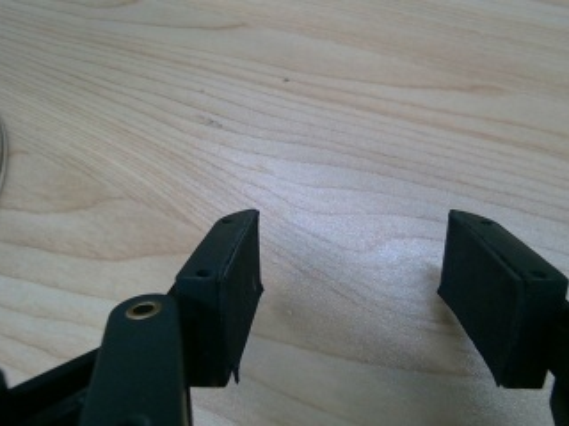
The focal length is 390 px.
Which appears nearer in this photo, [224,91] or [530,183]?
[530,183]

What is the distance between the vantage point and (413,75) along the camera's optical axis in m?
0.147

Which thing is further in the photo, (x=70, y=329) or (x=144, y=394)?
(x=70, y=329)

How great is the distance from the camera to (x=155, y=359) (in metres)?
0.056

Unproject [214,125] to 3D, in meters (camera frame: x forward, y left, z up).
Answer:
(0.154, 0.027, 0.035)

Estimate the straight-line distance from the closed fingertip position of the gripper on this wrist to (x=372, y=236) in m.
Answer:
0.014

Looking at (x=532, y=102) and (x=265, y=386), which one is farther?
(x=532, y=102)

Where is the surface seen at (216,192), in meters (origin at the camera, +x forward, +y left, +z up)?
(0.140, 0.024, 0.007)

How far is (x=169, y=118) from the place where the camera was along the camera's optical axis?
0.161 m

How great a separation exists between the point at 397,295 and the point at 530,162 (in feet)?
0.214

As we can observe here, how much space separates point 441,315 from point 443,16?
0.127 metres

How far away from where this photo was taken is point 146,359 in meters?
0.056

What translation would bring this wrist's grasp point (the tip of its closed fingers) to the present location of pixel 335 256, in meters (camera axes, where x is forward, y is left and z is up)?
(0.010, 0.003, -0.005)

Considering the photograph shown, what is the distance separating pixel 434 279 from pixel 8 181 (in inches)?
6.44

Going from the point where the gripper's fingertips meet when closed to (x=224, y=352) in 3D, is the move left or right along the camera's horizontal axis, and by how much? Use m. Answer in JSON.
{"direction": "left", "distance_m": 0.030}

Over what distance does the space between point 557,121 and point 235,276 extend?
0.124 m

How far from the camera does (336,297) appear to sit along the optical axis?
0.377 feet

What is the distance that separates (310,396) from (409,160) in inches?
3.23

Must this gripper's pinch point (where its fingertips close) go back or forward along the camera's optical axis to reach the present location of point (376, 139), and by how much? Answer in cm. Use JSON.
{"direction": "forward", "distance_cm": 2.6}

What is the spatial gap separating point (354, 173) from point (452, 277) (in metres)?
0.052

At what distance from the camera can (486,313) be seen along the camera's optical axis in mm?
74

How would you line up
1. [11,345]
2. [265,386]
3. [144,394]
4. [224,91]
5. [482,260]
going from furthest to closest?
[224,91], [11,345], [265,386], [482,260], [144,394]

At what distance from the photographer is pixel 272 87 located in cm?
15.8

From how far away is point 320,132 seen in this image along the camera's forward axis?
0.470ft

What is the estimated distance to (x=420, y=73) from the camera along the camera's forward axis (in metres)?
0.147

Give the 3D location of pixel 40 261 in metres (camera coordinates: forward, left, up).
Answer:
(0.140, 0.084, -0.017)

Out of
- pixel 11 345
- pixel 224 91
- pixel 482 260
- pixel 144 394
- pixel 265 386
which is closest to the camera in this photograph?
pixel 144 394
